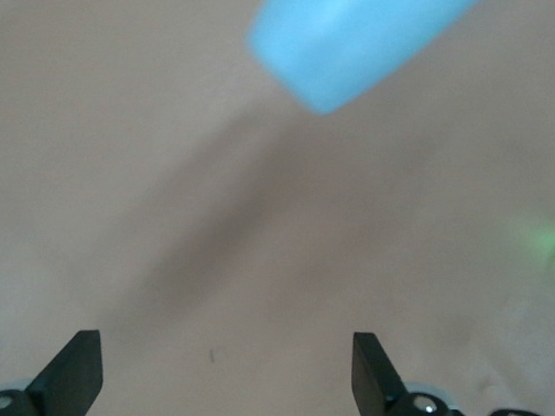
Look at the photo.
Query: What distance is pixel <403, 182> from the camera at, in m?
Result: approximately 0.704 m
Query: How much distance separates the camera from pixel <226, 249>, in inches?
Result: approximately 24.8 in
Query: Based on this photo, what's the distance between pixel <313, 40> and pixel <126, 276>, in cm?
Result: approximately 42.7 cm
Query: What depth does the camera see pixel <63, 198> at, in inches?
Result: approximately 22.7 in
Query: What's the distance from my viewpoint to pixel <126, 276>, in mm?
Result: approximately 595 mm
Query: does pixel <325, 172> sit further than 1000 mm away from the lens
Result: nope
